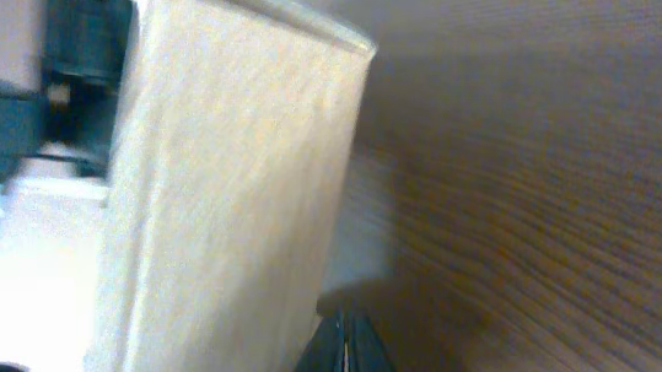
Say the depth of the spot at [558, 146].
1: 68 centimeters 2: 24 centimeters 3: 40 centimeters 4: 14 centimeters
=> 4: 14 centimeters
Which one is less deep in the scene, the spot at [640, 112] or the spot at [100, 120]?
1: the spot at [100, 120] 2: the spot at [640, 112]
=> 2: the spot at [640, 112]
Has the spot at [70, 75] got more than 60 centimeters of space between it and the camera?
1: Yes 2: No
=> 2: No
